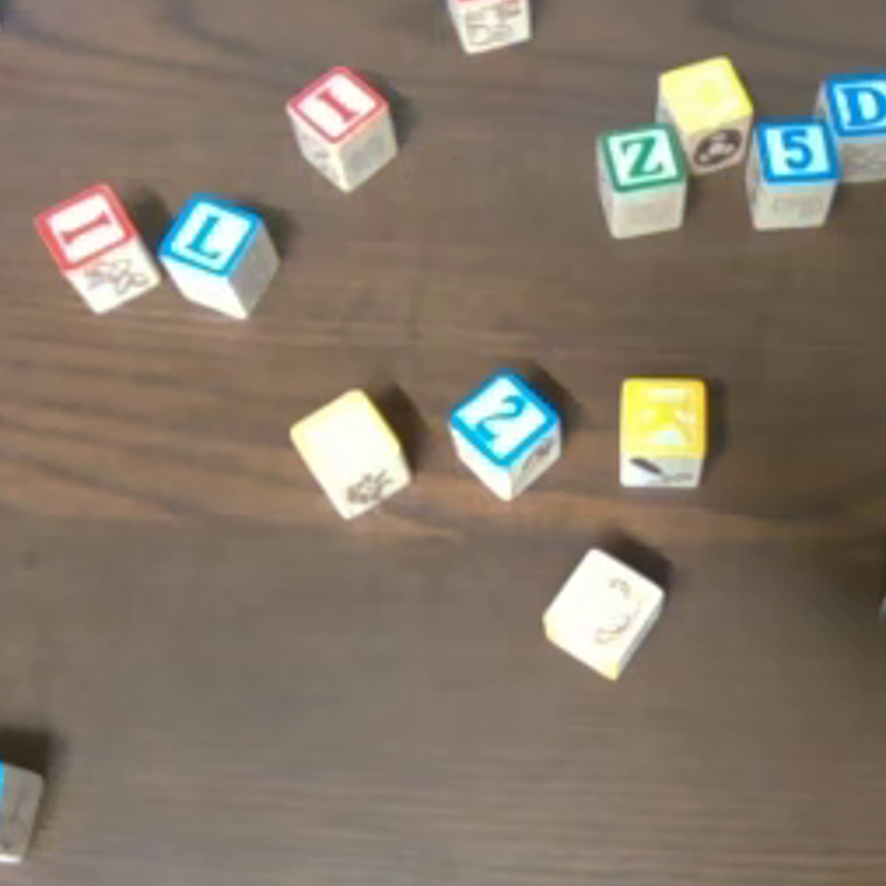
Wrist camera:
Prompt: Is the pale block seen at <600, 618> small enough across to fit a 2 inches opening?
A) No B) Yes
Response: B

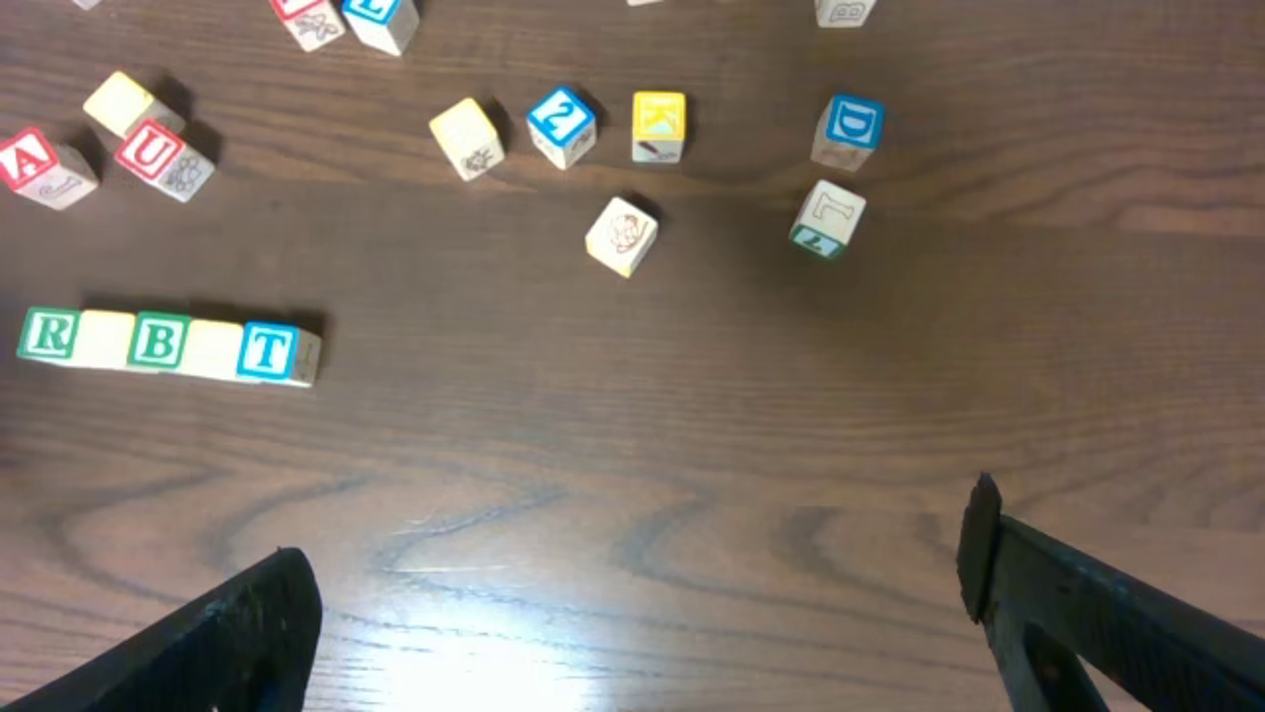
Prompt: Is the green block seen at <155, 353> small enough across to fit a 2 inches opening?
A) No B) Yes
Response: B

